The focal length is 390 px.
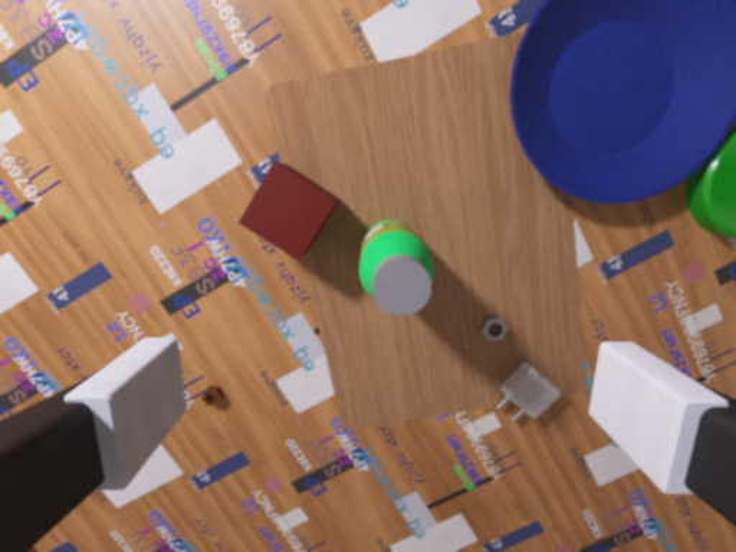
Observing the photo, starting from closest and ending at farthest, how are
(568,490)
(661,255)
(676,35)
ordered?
1. (676,35)
2. (661,255)
3. (568,490)

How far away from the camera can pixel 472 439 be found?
36.8cm

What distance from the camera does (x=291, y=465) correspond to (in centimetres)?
37.6

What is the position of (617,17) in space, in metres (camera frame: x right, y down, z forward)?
(0.180, -0.186, 0.283)

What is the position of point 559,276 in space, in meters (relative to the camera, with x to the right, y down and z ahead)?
(0.163, 0.001, 0.332)

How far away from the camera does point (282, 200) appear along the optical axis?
10.62 inches

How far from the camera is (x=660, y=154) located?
11.72 inches

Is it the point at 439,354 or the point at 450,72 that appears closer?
the point at 450,72

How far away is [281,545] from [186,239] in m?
0.319

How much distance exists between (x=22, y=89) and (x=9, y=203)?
9.0 cm

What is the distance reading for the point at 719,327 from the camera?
342mm

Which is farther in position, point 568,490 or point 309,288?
point 568,490

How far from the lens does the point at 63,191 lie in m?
0.318

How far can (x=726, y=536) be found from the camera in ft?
1.287

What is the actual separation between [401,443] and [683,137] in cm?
34.1

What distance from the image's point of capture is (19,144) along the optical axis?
0.310 m

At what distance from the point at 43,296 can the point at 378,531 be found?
380 mm
